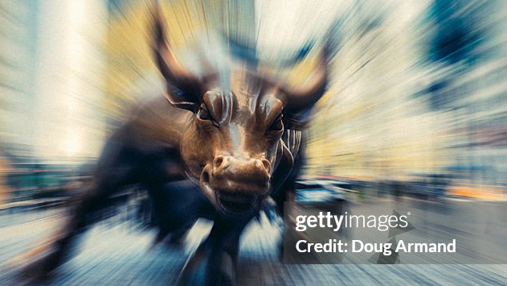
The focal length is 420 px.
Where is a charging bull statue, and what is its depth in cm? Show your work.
Position in the image: (206, 147)
Endpoints: (16, 263), (327, 76)
Span in pixels = √((327 - 16)² + (263 - 76)²) = 363 px
True span ≈ 340.0 cm
Distance = focal length · true span / span in pixels = 420 · 340.0 / 363 = 393.4 cm
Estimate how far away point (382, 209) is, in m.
3.704
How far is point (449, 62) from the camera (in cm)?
387.7
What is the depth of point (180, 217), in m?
4.841
